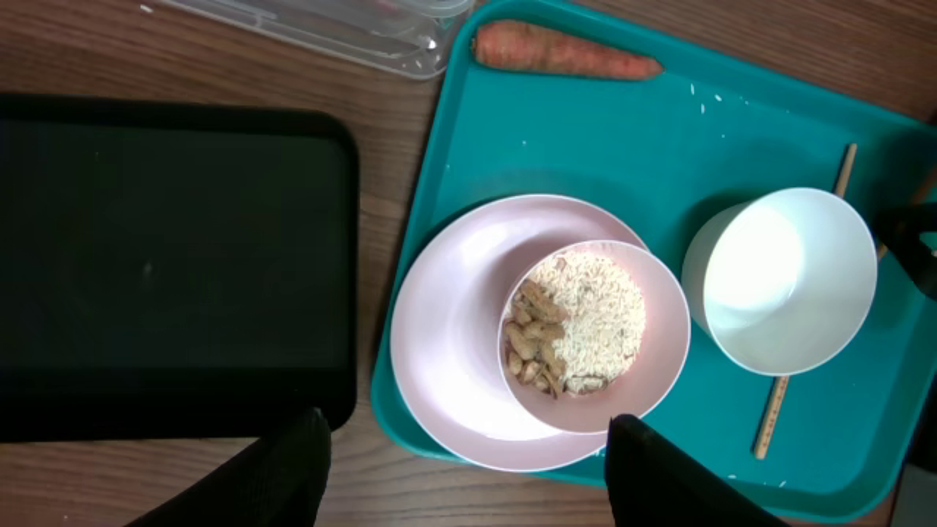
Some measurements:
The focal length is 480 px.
> If the gripper slid straight sideways into the round white cup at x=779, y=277, which side of the round white cup, as the camera sees it, would take the hit, left or right?
Left
> Gripper yanks the round white cup sideways, camera view: which way does it go, right or left?
Left
